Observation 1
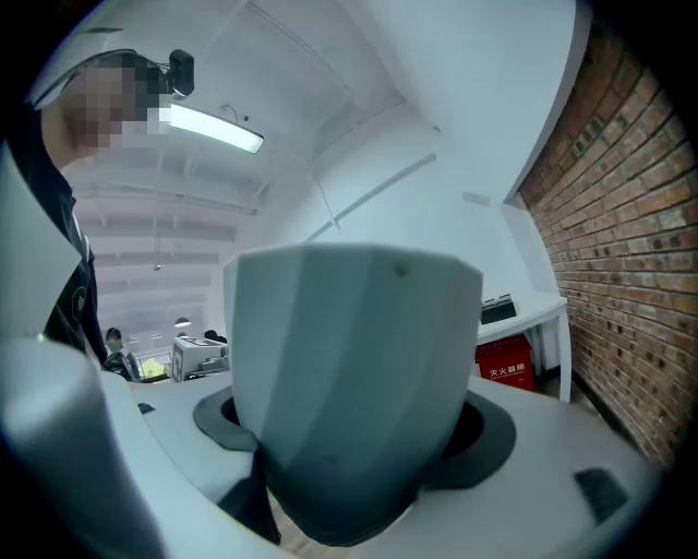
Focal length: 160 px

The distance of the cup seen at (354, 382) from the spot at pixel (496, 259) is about 154 centimeters.
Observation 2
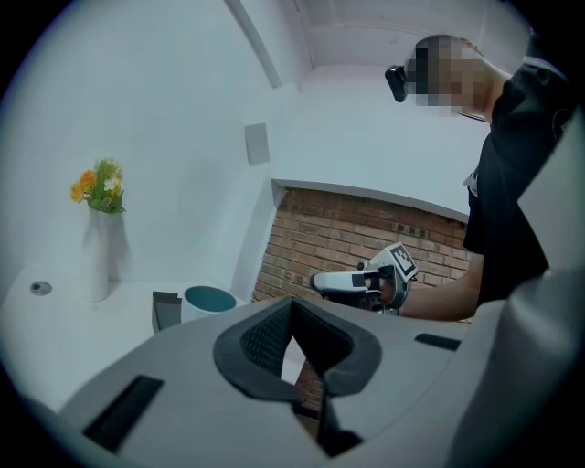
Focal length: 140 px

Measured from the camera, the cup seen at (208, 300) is 18 centimeters away.
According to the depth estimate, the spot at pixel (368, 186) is 58 centimeters from the camera.
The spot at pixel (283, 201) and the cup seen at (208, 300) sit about 76 centimeters from each other.
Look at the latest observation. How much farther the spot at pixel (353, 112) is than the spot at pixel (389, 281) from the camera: 52 centimeters.
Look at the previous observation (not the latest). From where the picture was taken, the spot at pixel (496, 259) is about 104 centimeters away.
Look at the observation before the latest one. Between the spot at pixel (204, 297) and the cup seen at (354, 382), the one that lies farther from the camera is the spot at pixel (204, 297).
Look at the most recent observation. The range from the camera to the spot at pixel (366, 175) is 59 centimeters.
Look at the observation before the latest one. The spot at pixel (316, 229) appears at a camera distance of 198 centimeters.
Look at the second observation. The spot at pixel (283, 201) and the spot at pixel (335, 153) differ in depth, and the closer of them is the spot at pixel (335, 153).
